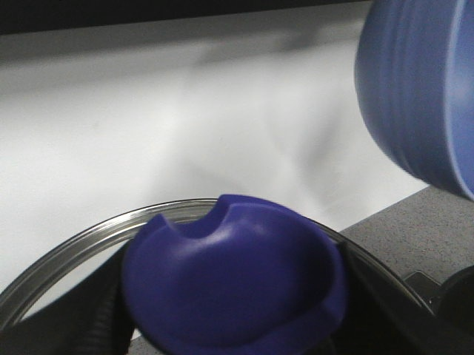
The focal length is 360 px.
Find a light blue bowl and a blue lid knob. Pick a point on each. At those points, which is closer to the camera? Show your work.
Light blue bowl: pixel (415, 61), depth ≈ 18.5 cm
Blue lid knob: pixel (246, 279), depth ≈ 10.2 cm
Depths: 10.2 < 18.5
Answer: blue lid knob
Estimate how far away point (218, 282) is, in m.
0.101
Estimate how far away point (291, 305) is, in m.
0.097
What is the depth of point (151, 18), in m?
0.187
